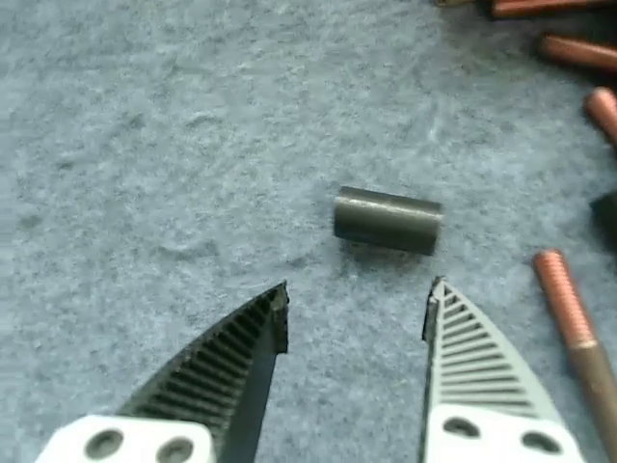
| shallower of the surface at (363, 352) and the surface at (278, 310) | The surface at (278, 310). |
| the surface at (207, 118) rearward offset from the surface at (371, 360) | 0.028m. |
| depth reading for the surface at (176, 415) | 0.082m. |
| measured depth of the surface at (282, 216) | 0.163m. |
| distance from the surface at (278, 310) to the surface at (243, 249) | 0.051m. |
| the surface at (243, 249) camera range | 0.164m. |
